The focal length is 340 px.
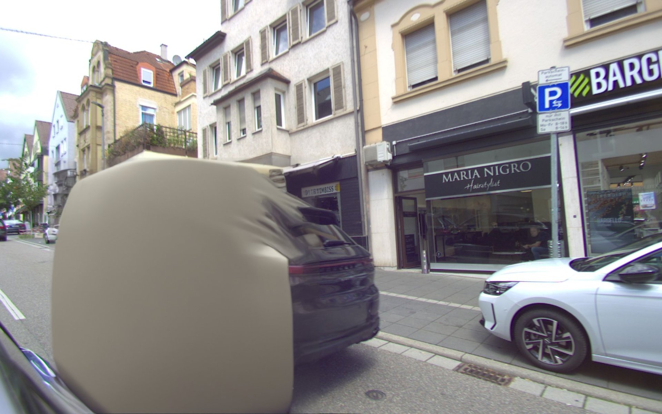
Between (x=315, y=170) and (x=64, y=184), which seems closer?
(x=315, y=170)

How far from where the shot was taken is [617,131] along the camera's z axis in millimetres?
7317

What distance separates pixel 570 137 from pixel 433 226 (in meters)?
3.74

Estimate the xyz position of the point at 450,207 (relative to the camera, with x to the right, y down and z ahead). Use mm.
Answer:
(5001, 67, 13788)

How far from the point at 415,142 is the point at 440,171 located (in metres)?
1.18

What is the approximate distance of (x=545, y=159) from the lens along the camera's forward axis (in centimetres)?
738

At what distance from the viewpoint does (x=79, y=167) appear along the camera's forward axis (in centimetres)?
2788

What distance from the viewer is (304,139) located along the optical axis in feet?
39.6

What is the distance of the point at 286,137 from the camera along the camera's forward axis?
12501 millimetres

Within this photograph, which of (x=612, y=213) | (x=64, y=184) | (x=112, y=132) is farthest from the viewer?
(x=64, y=184)

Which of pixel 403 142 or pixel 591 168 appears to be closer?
pixel 591 168

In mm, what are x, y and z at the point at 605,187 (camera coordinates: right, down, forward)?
(6172, -393, 7595)

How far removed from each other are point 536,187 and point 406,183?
4265 mm

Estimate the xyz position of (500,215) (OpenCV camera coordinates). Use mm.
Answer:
(9501, 518, 18736)

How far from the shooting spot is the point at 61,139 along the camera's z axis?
35.3 metres

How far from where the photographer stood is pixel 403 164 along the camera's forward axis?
974 cm

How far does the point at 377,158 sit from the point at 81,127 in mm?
28664

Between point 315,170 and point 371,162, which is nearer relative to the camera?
point 371,162

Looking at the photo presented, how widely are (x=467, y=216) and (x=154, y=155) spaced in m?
19.4

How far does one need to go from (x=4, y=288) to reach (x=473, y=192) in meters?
10.6

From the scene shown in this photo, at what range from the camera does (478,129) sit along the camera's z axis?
8061 millimetres

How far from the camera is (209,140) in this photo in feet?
53.7

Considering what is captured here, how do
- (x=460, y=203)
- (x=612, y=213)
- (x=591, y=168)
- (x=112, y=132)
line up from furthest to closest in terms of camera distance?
(x=112, y=132) > (x=460, y=203) > (x=591, y=168) > (x=612, y=213)
